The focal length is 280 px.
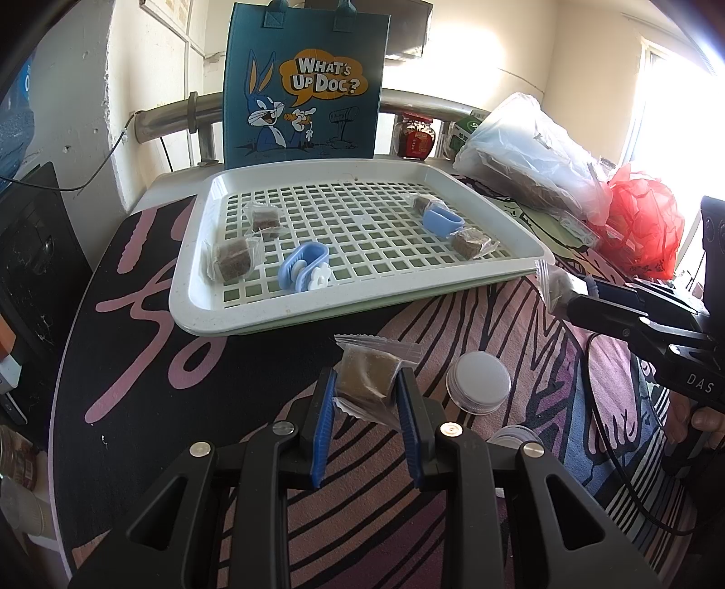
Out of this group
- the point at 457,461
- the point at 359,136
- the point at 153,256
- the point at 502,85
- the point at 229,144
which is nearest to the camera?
the point at 457,461

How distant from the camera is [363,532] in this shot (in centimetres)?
9.3

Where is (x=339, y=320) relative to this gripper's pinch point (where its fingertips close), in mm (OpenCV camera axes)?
(-16, -24, 51)

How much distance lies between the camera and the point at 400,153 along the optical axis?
0.53 metres

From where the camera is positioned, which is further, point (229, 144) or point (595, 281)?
point (229, 144)

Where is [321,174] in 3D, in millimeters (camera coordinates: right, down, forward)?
(-53, -163, 321)

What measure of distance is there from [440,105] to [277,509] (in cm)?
71.4

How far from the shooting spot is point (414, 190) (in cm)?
34.5

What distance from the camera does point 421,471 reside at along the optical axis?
66mm

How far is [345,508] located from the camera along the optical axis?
0.10 m

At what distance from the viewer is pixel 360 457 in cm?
12.0

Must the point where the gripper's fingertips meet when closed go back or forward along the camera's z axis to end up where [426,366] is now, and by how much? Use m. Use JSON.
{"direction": "forward", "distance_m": 0.033}

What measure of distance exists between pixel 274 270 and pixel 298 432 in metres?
0.14

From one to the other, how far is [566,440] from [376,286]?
0.16 meters

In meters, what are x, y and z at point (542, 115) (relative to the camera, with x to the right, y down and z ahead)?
(0.306, -0.324, 0.322)

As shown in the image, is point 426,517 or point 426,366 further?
point 426,366

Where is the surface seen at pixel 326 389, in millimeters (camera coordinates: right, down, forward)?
(-14, 32, 101)

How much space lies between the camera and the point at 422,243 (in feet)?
0.80

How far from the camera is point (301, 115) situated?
0.36 m

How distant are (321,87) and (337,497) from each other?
0.50 metres

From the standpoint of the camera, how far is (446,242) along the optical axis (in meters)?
0.25

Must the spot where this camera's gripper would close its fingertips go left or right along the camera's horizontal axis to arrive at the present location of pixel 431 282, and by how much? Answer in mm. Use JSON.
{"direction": "right", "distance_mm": 40}

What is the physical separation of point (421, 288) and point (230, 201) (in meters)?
0.24

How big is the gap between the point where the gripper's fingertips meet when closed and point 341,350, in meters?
0.04

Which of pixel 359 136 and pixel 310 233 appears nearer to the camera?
pixel 310 233

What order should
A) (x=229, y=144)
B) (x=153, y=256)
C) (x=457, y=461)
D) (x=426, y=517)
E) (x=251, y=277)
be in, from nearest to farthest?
(x=457, y=461) < (x=426, y=517) < (x=251, y=277) < (x=153, y=256) < (x=229, y=144)
